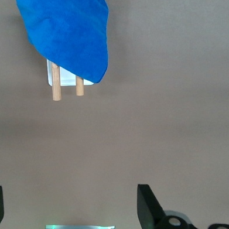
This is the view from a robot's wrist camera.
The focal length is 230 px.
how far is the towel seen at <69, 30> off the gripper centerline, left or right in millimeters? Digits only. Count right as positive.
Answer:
-16
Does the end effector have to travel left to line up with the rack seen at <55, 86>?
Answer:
Yes.
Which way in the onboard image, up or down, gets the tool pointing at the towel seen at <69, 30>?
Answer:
up
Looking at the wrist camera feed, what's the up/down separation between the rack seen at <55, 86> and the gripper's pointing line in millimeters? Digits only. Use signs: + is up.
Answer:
71
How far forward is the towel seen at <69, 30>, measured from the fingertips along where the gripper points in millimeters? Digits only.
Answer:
213
